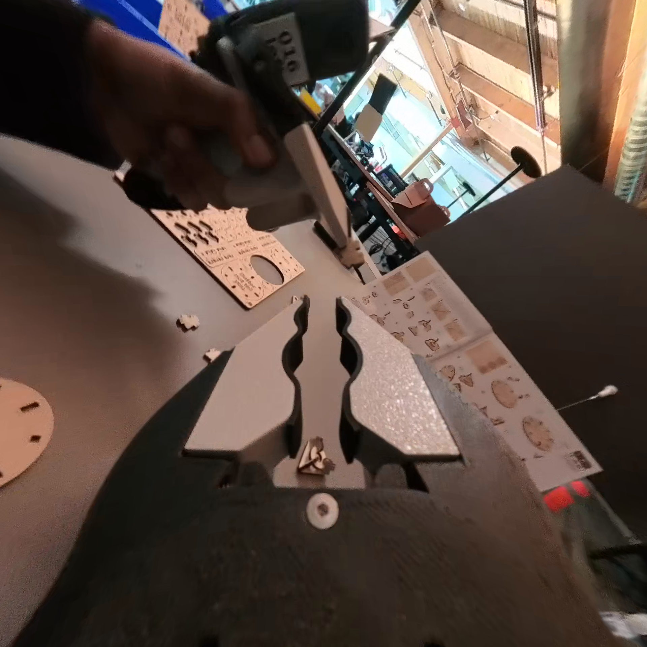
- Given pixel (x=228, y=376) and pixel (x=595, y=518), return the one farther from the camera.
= pixel (x=595, y=518)
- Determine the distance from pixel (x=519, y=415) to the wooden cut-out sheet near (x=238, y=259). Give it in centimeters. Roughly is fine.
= 39
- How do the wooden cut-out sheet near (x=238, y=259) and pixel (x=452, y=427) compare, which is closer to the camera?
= pixel (x=452, y=427)
